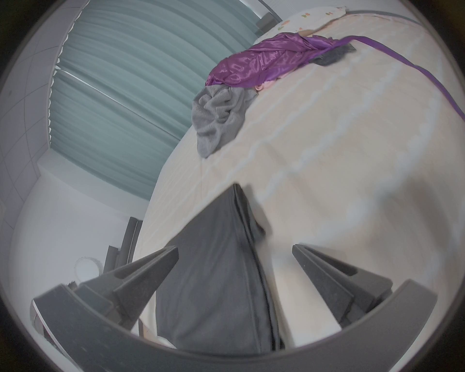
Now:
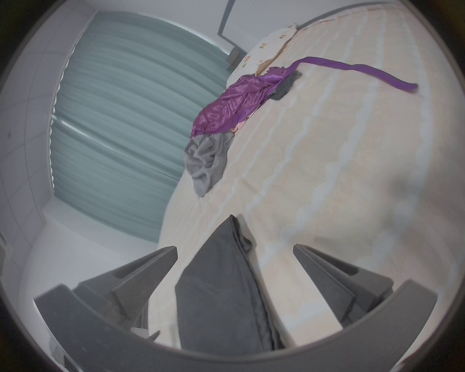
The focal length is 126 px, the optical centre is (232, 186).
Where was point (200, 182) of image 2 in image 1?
[206, 140]
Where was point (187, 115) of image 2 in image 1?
[202, 73]
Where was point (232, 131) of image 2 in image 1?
[256, 89]
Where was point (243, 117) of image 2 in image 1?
[273, 76]
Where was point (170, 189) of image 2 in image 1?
[172, 149]
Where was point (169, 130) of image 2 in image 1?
[179, 85]
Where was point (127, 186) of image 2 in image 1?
[126, 139]
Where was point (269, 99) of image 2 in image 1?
[312, 64]
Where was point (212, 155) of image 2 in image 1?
[228, 110]
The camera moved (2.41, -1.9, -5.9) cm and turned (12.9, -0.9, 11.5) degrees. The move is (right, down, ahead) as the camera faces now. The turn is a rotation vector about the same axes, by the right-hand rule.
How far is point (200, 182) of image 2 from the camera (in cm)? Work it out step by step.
Match in image 1: (206, 140)
Lens distortion: small
Corrected for the turn = (206, 140) rotated by (-12.9, 0.9, -11.5) degrees = (204, 176)
Parallax in y = 176 - 182 = -6 px, too small to triangulate
Depth: about 38.3 cm
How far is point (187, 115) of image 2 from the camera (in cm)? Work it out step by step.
Match in image 1: (202, 73)
Lens distortion: too large to triangulate
Depth: about 129.6 cm
